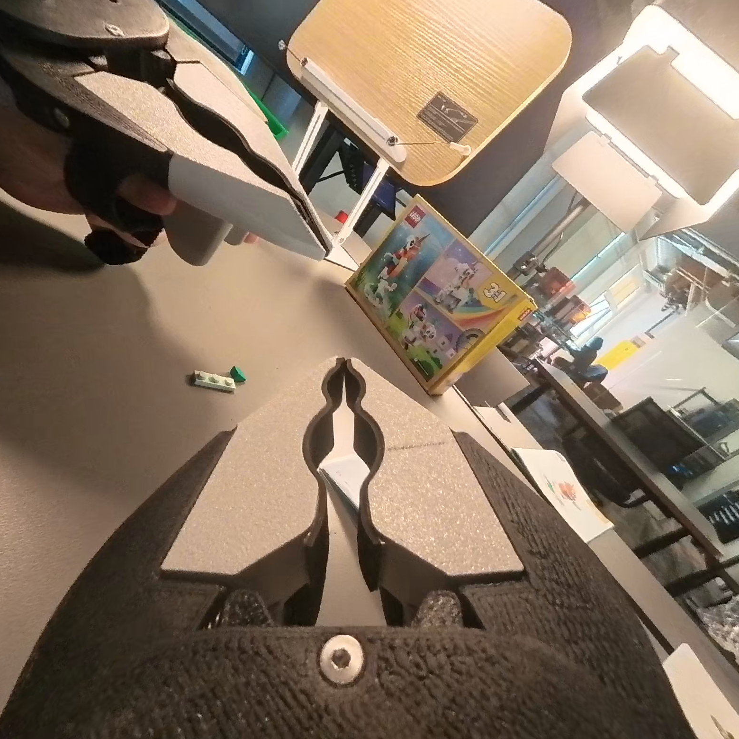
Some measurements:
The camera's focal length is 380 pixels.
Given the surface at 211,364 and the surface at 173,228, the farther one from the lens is the surface at 211,364.
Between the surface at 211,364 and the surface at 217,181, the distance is eleven centimetres.
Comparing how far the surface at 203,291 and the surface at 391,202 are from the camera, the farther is the surface at 391,202.
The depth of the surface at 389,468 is eight centimetres.
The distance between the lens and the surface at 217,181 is fourteen centimetres.
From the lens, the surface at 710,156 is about forty-four centimetres away.
